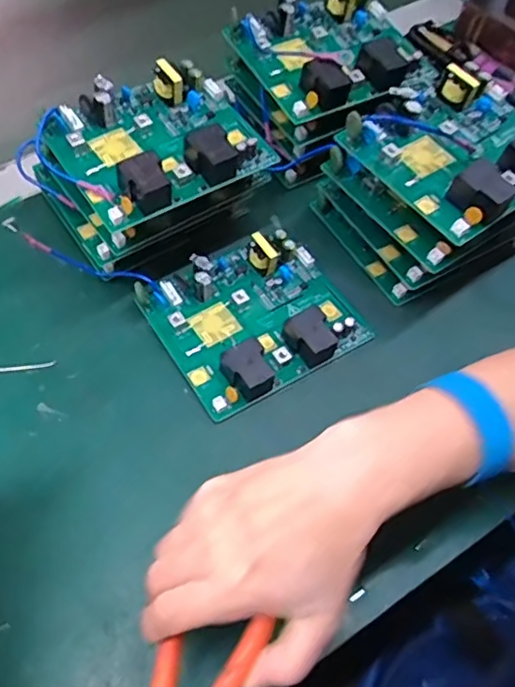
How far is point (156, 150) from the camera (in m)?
0.39
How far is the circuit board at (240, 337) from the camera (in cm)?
41.7
